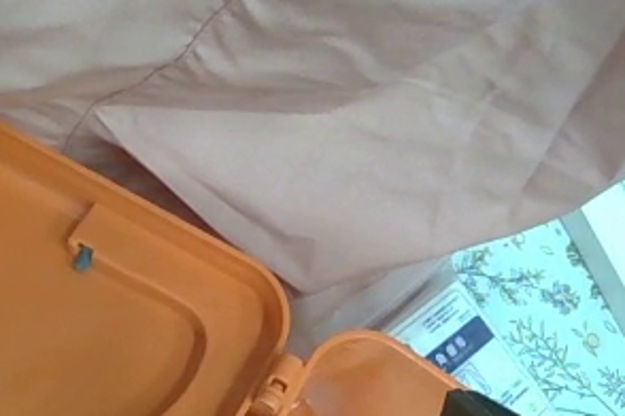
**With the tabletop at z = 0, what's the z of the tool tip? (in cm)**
I'd estimate 24.9 cm.

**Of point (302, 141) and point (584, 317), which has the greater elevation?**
Point (302, 141) is higher.

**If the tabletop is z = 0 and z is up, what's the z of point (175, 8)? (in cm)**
Its height is 18.8 cm.

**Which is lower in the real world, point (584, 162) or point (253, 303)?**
It's point (253, 303).

